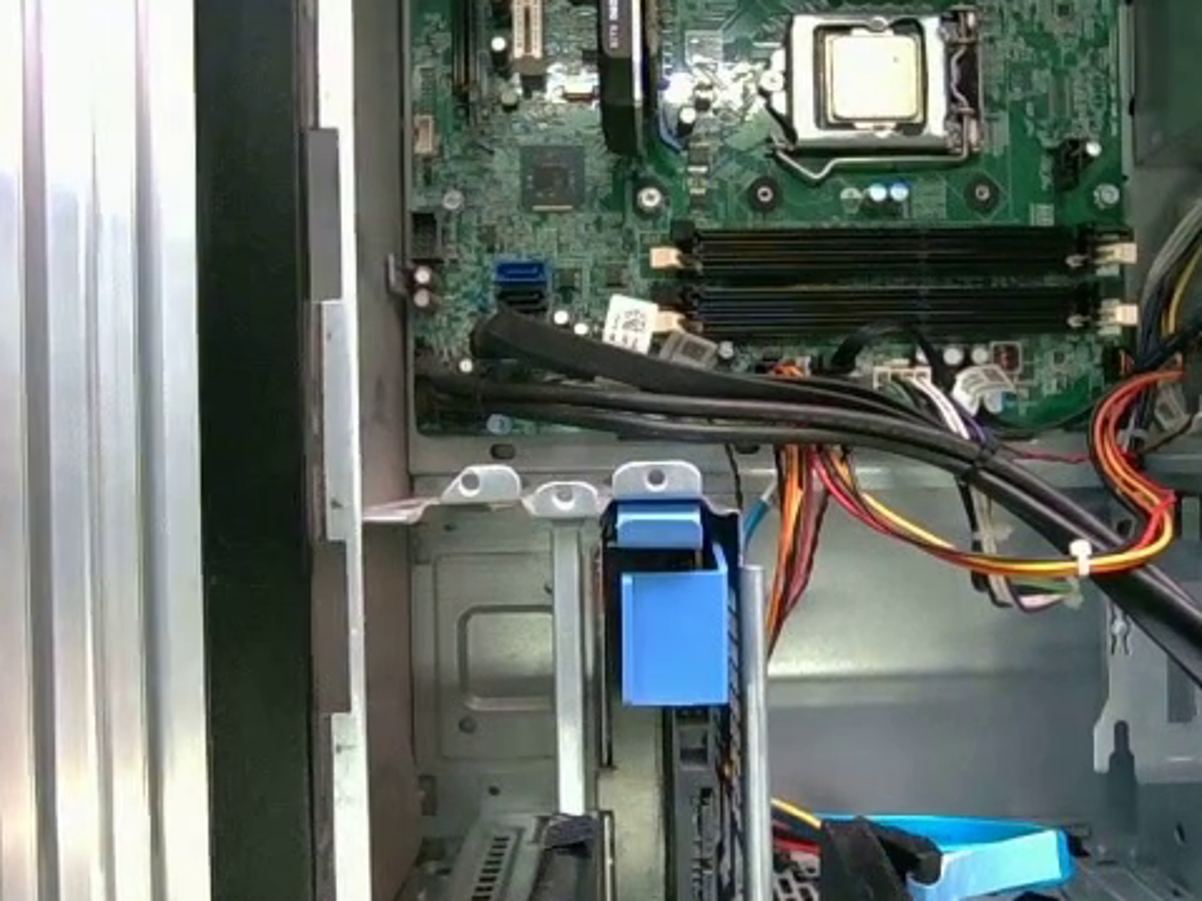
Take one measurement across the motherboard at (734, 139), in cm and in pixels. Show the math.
Actual size ≈ 24.2 cm
Edges: (412, 139), (1120, 139)
Size in the image = 1120 - 412 = 708 px
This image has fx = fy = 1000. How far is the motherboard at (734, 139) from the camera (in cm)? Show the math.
Depth = focal length · actual size / size in the image = 1000 · 24.2 / 708 = 34.2 cm
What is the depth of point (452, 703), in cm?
34.5
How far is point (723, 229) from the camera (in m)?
0.328
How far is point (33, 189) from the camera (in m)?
0.344
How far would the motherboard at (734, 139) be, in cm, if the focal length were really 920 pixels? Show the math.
Depth = focal length · actual size / size in the image = 920 · 24.2 / 708 = 31.4 cm
